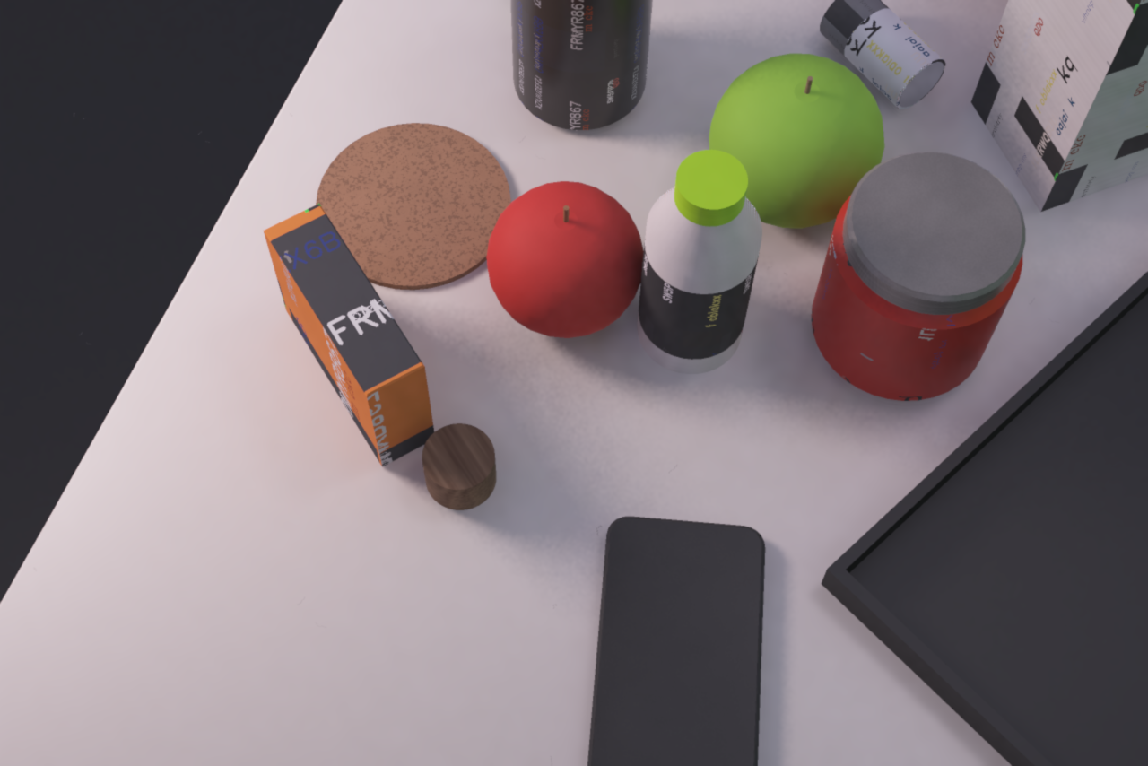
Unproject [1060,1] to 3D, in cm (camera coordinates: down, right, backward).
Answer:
(-17.3, 22.0, -74.5)

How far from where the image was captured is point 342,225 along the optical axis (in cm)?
81.5

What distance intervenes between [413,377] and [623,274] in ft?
0.367

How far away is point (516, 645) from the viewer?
721mm

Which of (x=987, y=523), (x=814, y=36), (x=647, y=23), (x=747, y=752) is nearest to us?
(x=747, y=752)

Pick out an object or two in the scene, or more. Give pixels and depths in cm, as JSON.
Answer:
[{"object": "battery", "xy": [883, 49], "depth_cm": 83.7}, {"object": "coaster", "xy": [415, 204], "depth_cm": 82.2}]

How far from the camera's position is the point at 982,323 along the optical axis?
28.28 inches

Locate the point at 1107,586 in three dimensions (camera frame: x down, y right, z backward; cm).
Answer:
(9.1, 23.8, -73.4)

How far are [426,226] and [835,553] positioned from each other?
256mm

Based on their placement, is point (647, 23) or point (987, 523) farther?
point (647, 23)

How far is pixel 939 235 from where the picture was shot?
0.710m

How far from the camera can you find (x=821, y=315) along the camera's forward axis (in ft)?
2.514

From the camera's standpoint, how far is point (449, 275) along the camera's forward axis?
803 mm

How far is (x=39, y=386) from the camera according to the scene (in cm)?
167.1

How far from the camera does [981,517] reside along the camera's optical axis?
748mm

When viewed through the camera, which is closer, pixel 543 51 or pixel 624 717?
pixel 624 717

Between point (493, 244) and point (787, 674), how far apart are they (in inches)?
9.22
